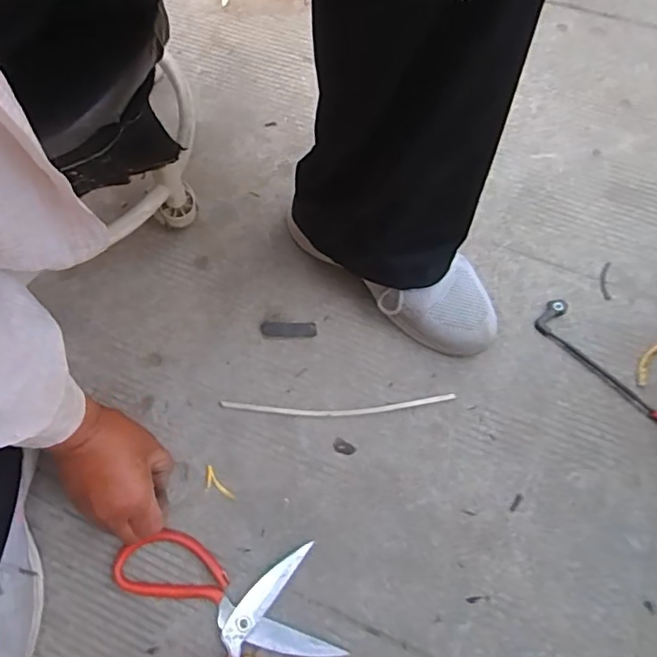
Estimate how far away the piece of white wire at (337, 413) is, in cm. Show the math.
Opposite edges: (222, 408), (455, 399)
Real size: about 22.6 cm
Apparent size = sqrt((455 - 222)^2 + (408 - 399)^2) = 233 px
Focal length: about 540 px
Distance from the camera = focal length * real size / apparent size = 540 * 22.6 / 233 = 52.4 cm
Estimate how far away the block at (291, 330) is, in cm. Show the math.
Opposite edges: (259, 329), (317, 331)
Real size: about 5.9 cm
Apparent size = sqrt((317 - 259)^2 + (331 - 329)^2) = 58 px
Distance from the camera = focal length * real size / apparent size = 540 * 5.9 / 58 = 54.9 cm
